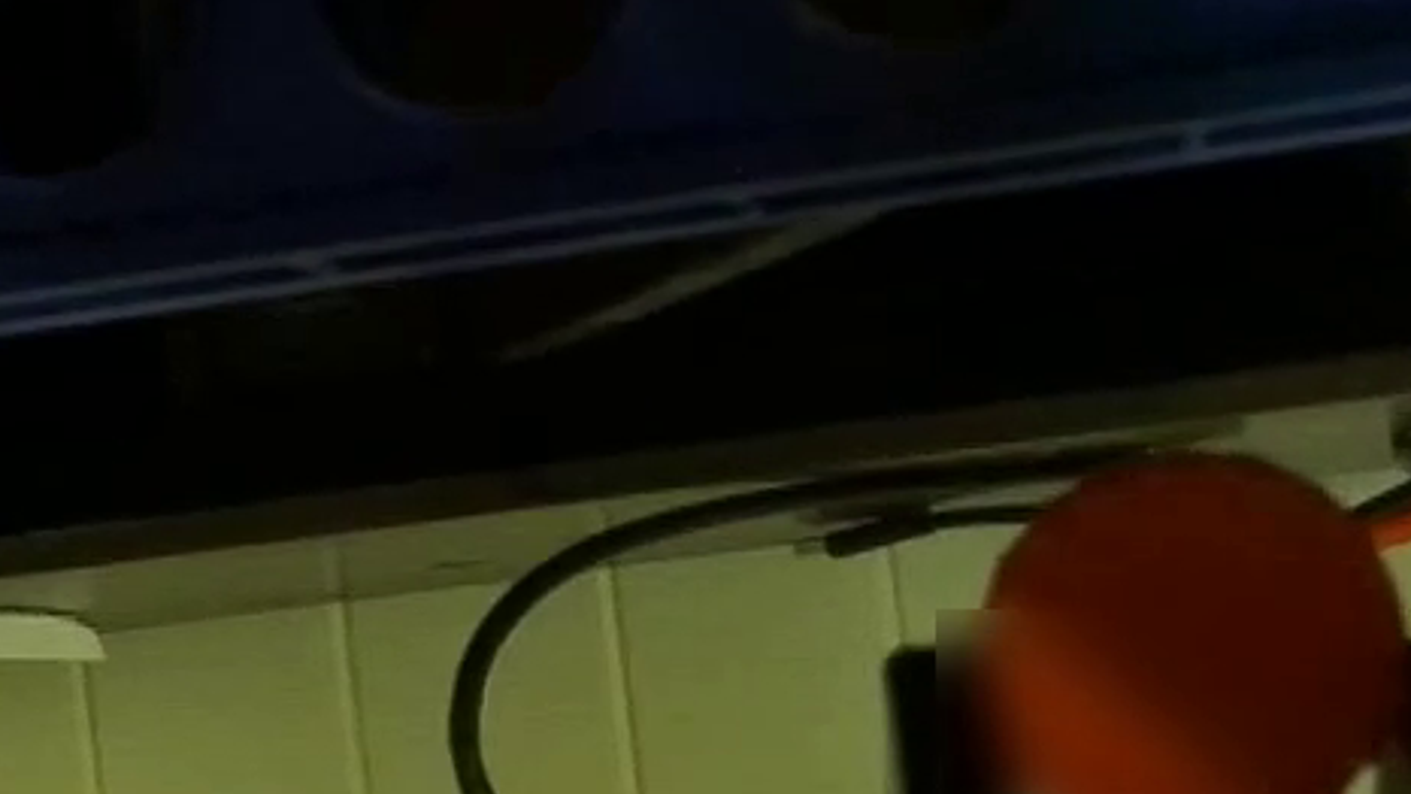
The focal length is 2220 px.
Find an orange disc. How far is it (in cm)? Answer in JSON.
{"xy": [1188, 643], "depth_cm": 15.5}
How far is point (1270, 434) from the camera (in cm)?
40.1
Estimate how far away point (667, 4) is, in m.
0.17
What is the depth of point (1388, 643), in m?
0.16
